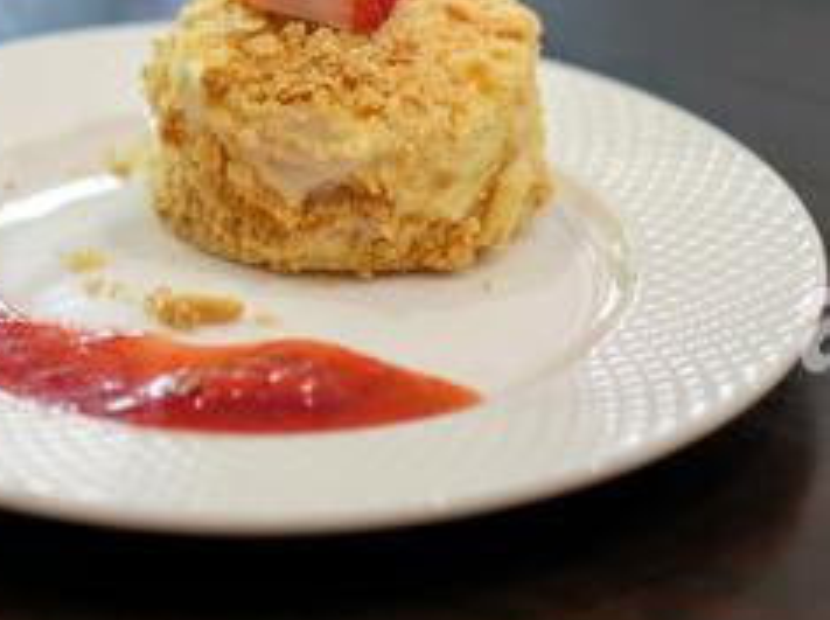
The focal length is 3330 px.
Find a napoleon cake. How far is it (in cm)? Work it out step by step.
Pixel: (348, 110)
Endpoints: (152, 106), (541, 117)
Size in the image = √((541 - 152)² + (117 - 106)²) = 389 px
Actual size ≈ 7.8 cm
Distance = focal length × actual size / size in the image = 3330 × 7.8 / 389 = 66.8 cm
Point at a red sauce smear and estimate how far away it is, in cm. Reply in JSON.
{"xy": [169, 369], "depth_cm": 61.5}
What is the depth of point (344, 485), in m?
0.564
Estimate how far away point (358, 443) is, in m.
0.578
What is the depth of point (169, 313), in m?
0.640
